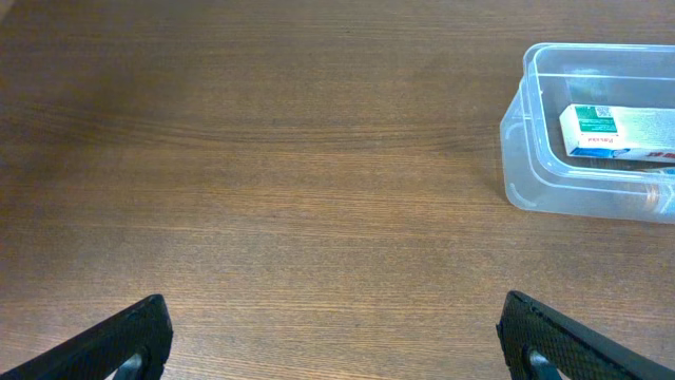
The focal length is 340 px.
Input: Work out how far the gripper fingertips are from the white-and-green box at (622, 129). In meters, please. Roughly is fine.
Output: 0.39 m
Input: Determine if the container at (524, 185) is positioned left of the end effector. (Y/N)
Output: N
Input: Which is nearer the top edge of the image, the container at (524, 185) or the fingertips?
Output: the container at (524, 185)
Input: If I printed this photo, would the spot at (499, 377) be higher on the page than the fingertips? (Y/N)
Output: N
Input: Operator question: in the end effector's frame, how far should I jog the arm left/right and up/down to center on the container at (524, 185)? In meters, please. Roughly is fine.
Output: right 0.17 m and down 0.06 m
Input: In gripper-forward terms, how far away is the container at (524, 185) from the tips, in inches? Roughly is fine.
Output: 8 in
